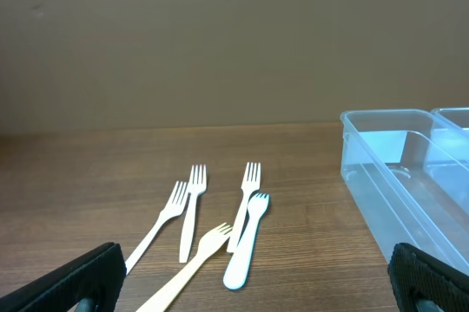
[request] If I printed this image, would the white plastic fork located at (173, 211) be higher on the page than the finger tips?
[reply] Yes.
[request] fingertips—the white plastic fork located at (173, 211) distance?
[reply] It measures 30.7 cm.
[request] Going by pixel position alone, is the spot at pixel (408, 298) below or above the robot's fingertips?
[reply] In the 2D image, the spot at pixel (408, 298) is below the robot's fingertips.
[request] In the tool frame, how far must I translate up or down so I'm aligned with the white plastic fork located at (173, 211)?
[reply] You'd move 15.9 cm down.
